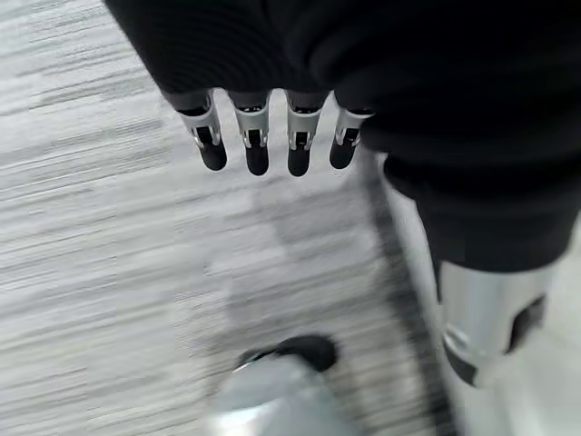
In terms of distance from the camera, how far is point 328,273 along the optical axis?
1.885 feet

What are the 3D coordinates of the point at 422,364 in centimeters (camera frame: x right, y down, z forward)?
(23.7, 24.6, 53.8)

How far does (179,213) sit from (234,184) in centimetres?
13.1

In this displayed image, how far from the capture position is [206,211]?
1.966ft

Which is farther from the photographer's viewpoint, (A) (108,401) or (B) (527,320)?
(A) (108,401)

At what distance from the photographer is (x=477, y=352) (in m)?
0.155

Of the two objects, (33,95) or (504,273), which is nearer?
(504,273)

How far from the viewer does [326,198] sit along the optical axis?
23.86 inches

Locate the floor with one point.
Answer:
[82,227]

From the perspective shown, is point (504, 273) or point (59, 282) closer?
point (504, 273)

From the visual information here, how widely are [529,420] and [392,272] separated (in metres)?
0.367

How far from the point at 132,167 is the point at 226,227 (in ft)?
0.812

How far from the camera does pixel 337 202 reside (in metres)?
0.605

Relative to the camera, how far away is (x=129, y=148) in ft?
2.062

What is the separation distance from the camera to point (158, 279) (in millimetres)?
571

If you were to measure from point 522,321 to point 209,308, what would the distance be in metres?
0.515

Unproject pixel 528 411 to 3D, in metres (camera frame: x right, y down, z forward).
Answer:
(0.173, 0.133, 0.211)

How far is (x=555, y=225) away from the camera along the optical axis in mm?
97
